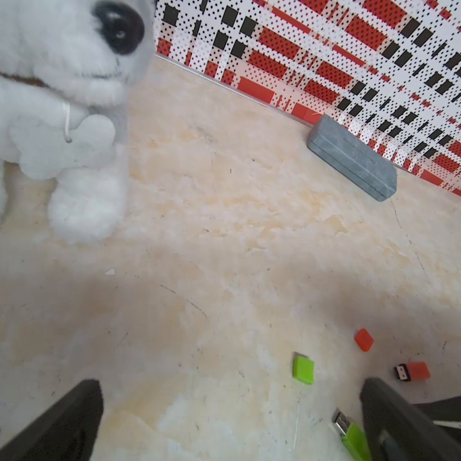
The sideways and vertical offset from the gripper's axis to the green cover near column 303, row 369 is 67 mm to the right and 122 mm down.
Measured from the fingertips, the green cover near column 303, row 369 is 176 mm away.
